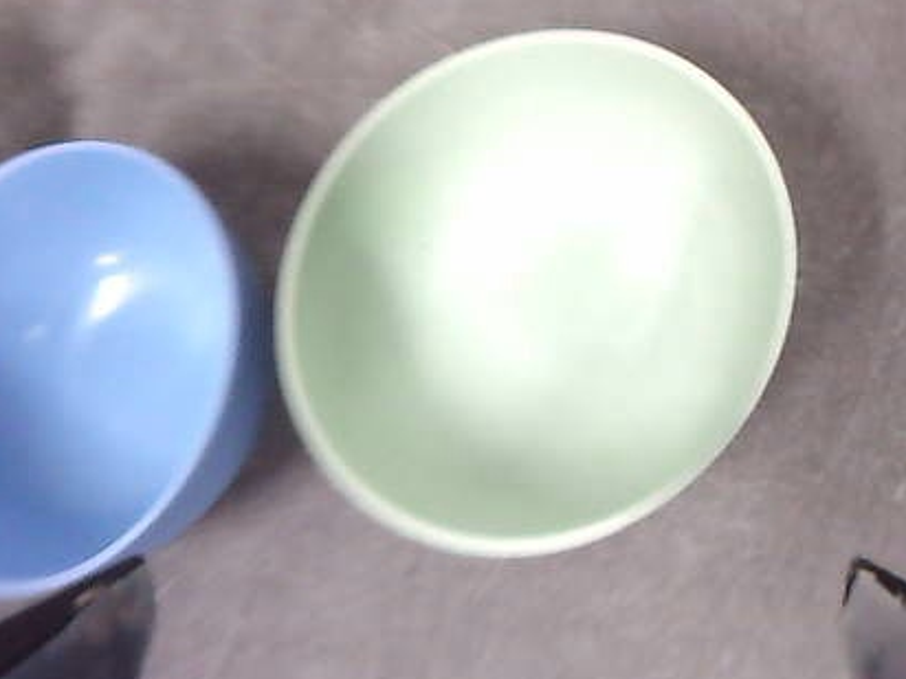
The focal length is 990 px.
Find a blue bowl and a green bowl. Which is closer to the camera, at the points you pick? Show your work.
Blue bowl: pixel (69, 368), depth ≈ 35.2 cm
Green bowl: pixel (537, 291), depth ≈ 30.6 cm
Depths: 30.6 < 35.2
Closer: green bowl
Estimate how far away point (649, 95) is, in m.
0.264
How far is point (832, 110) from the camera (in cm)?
29.1
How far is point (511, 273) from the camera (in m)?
0.308
